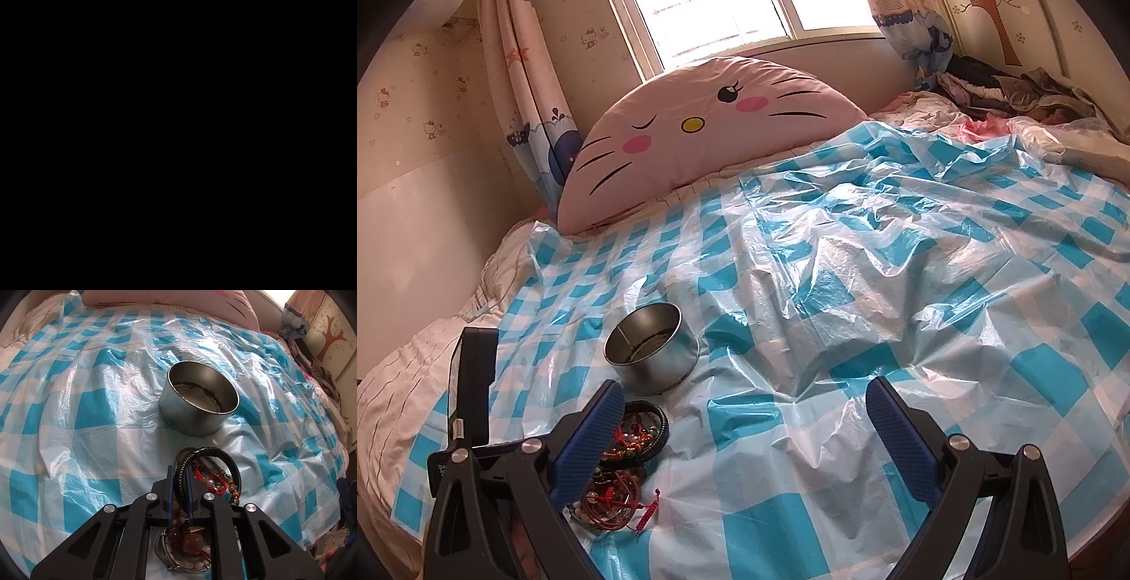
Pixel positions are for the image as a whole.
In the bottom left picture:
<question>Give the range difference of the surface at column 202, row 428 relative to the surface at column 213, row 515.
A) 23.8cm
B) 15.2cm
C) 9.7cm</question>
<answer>C)</answer>
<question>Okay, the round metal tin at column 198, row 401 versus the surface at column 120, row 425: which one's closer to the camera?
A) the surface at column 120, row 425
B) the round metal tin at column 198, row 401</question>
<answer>A)</answer>
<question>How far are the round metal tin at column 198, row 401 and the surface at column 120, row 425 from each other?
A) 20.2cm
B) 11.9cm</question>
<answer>B)</answer>
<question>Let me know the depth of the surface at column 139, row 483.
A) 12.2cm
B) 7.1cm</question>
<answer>A)</answer>
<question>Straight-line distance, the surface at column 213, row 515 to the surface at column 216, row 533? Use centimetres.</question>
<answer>1.3cm</answer>
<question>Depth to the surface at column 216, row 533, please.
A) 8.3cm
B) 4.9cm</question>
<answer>B)</answer>
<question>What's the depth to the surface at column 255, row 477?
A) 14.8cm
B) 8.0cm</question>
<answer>A)</answer>
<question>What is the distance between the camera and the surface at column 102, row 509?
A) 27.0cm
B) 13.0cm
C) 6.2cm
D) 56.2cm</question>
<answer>C)</answer>
